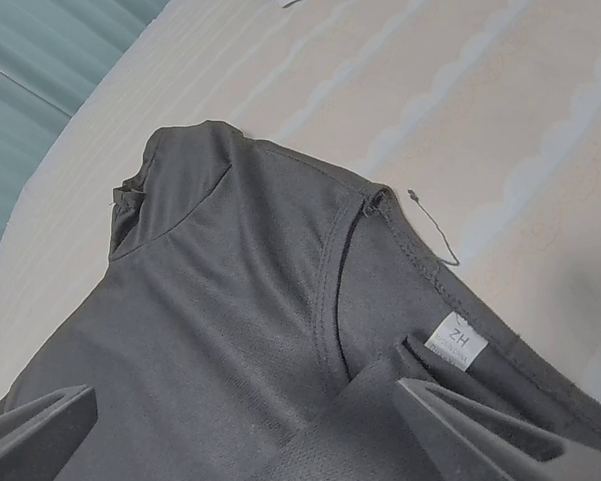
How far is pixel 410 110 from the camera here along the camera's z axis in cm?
18.9

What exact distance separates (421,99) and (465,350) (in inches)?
5.68

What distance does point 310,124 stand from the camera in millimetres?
232

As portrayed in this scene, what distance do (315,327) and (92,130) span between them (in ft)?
2.545

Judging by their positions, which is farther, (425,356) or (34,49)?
(34,49)

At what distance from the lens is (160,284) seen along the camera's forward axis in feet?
0.787

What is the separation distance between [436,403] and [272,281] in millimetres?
111

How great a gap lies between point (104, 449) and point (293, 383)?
0.170m

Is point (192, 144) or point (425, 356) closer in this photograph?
point (425, 356)

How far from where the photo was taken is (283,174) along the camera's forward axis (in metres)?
0.210

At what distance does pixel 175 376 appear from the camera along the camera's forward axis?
0.193 meters

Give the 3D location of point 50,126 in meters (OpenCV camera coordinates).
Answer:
(-1.247, -0.581, 1.283)

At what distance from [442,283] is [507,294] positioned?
1.09 inches

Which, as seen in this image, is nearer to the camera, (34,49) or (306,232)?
(306,232)

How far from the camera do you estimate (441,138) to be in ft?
0.561

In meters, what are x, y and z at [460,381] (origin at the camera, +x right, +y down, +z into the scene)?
(0.061, 0.052, 0.114)

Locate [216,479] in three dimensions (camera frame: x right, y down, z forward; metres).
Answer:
(-0.038, 0.124, 0.143)

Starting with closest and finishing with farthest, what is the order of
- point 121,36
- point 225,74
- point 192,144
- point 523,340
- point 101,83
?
point 523,340, point 192,144, point 225,74, point 101,83, point 121,36

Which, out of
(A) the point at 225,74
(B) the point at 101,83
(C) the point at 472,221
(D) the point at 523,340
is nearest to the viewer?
(D) the point at 523,340

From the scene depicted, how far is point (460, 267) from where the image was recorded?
0.141 metres

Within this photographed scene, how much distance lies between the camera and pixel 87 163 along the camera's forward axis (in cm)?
54.7

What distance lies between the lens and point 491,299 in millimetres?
128

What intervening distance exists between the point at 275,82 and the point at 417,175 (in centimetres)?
17.8
